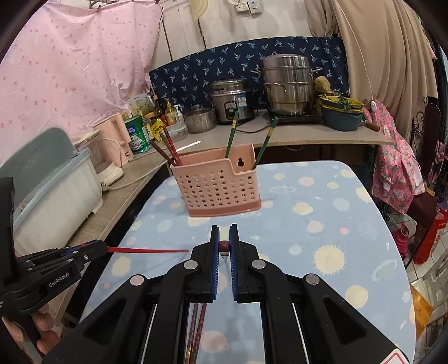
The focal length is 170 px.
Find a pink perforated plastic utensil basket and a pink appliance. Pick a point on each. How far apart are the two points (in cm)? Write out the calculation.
Pink perforated plastic utensil basket: pixel (217, 185), depth ≈ 37.5 cm
Pink appliance: pixel (115, 134), depth ≈ 64.4 cm
Difference in the image plane ≈ 53.2 cm
Depth difference = 64.4 - 37.5 = 26.9 cm
Distance = sqrt(difference in the image plane^2 + depth difference^2) = sqrt(53.2^2 + 26.9^2) = 59.6 cm
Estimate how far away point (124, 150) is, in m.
0.709
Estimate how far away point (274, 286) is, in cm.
6.2
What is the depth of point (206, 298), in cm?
6.4
